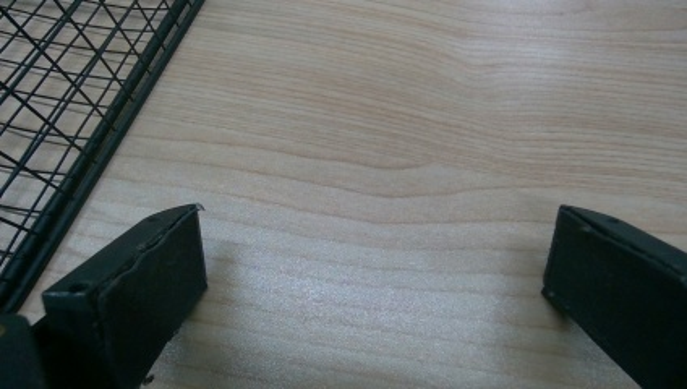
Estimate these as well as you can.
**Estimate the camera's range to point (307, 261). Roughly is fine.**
It's roughly 10 cm from the lens.

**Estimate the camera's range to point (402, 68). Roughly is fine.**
It's roughly 13 cm from the lens.

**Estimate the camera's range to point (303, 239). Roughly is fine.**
It's roughly 10 cm from the lens.

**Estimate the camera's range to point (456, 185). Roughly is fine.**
It's roughly 11 cm from the lens.

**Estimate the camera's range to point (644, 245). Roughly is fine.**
It's roughly 6 cm from the lens.

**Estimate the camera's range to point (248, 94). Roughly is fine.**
It's roughly 12 cm from the lens.

